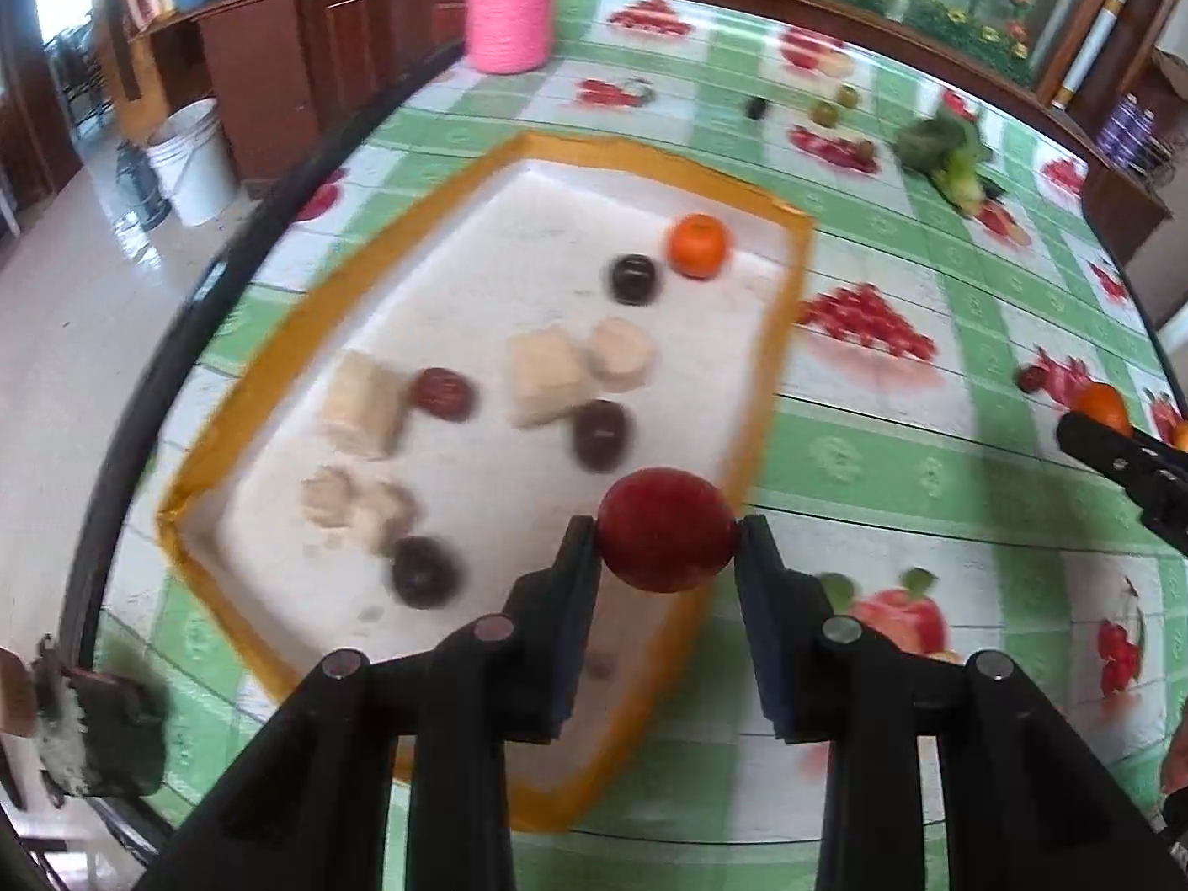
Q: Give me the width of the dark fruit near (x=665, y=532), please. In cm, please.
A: 3.1
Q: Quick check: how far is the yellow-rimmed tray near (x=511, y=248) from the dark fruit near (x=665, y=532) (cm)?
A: 20.9
